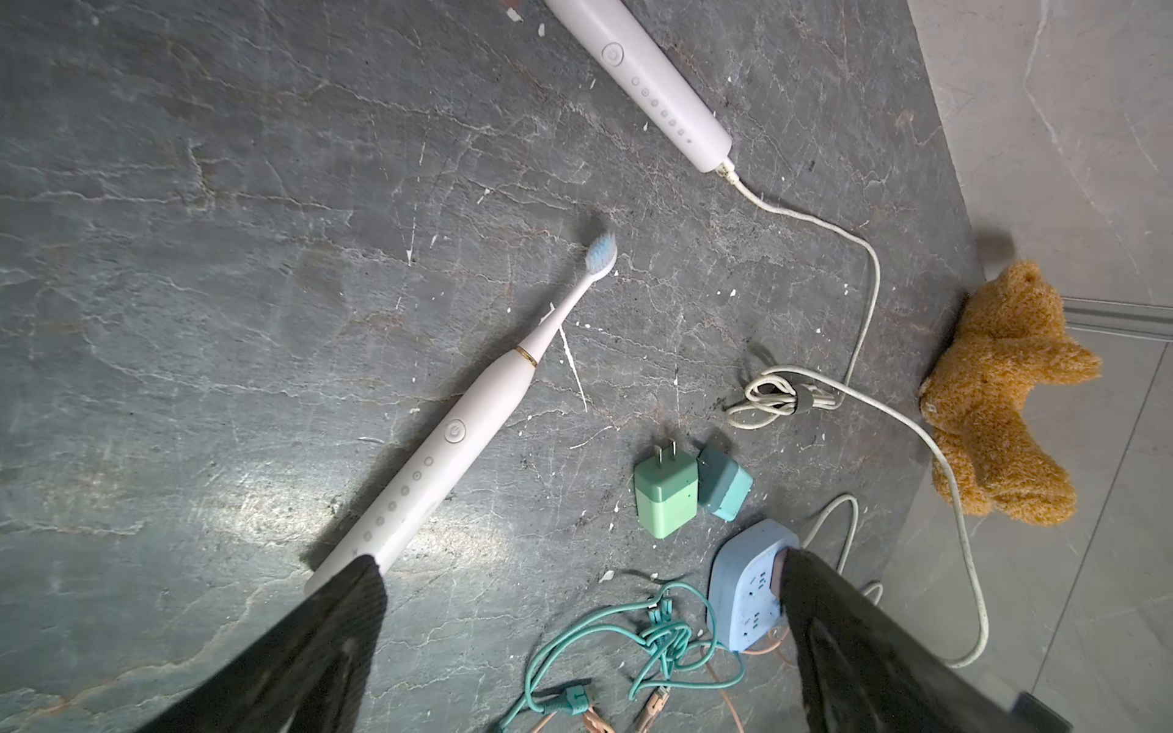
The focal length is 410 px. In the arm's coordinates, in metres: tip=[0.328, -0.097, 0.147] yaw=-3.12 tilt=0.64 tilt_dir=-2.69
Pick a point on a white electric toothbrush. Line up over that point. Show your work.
White electric toothbrush: at (437, 464)
Where the gripper would land: (439, 414)
Error right in the picture ≈ -0.004 m
Error up in the picture ≈ -0.019 m
Picture right, in the arm's axes = (cos(yaw), sin(yaw)) = (cos(-3.12), sin(-3.12)) = (-1.000, -0.022)
Picture up, in the arm's axes = (-sin(yaw), cos(yaw)) = (0.022, -1.000)
Move = error right · picture right + error up · picture up = -0.004 · (-1.000, -0.022) + (-0.019) · (0.022, -1.000) = (0.004, 0.019) m
Target = tip + move = (0.328, -0.097) + (0.004, 0.019) = (0.332, -0.078) m
Distance to move = √(0.004² + 0.019²) = 0.019 m
Lined up before the move (within 0.02 m)? 0.019 < 0.02, so yes
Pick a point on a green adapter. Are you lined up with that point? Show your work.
Green adapter: at (666, 474)
Where the gripper would land: (439, 414)
Error right in the picture ≈ 0.141 m
Error up in the picture ≈ -0.066 m
Picture right, in the arm's axes = (cos(yaw), sin(yaw)) = (cos(-3.12), sin(-3.12)) = (-1.000, -0.022)
Picture up, in the arm's axes = (-sin(yaw), cos(yaw)) = (0.022, -1.000)
Move = error right · picture right + error up · picture up = 0.141 · (-1.000, -0.022) + (-0.066) · (0.022, -1.000) = (-0.142, 0.063) m
Target = tip + move = (0.328, -0.097) + (-0.142, 0.063) = (0.186, -0.034) m
Distance to move = √((-0.142)² + 0.063²) = 0.155 m
Lined up (within 0.02 m)? 0.155 ≥ 0.02, so no
